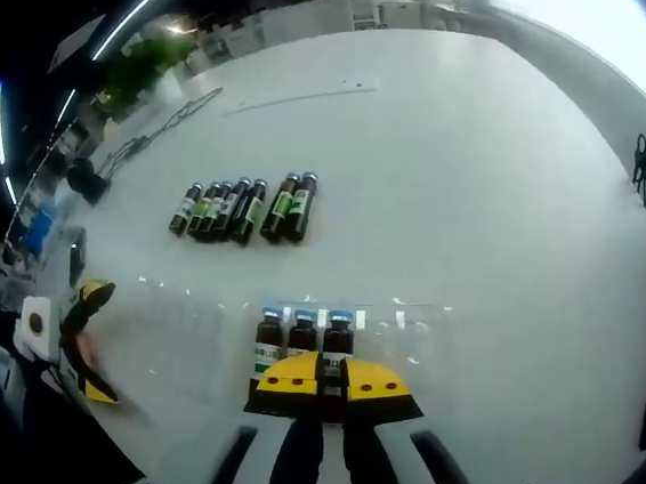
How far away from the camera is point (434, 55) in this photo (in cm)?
37.3

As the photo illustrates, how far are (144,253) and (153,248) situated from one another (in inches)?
0.78

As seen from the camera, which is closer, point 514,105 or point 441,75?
point 514,105

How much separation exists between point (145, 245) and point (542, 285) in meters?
0.424

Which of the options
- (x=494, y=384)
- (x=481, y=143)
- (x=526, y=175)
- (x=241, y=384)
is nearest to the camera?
(x=494, y=384)

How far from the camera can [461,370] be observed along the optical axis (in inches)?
4.67

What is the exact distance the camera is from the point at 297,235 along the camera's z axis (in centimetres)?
19.3

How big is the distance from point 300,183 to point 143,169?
42.2 cm

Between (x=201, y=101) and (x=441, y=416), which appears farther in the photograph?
(x=201, y=101)

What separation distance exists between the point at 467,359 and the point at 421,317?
0.043 meters

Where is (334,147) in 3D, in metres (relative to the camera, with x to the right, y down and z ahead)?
(0.012, -0.104, 0.251)

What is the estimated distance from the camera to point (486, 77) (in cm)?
29.2

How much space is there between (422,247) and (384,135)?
146mm

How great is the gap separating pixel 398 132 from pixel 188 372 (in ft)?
1.043

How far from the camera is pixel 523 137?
200mm

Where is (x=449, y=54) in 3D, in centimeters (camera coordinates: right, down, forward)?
(27.9, -43.4, 37.1)

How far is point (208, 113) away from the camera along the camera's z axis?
0.432m

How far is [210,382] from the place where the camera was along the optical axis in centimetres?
15.2

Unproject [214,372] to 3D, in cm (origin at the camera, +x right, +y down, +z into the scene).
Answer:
(-8.8, 10.2, 15.6)

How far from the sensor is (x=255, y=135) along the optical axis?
31.2 centimetres

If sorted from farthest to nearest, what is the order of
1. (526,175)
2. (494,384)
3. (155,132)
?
1. (155,132)
2. (526,175)
3. (494,384)

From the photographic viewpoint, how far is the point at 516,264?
14.0 cm

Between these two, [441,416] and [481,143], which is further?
[481,143]
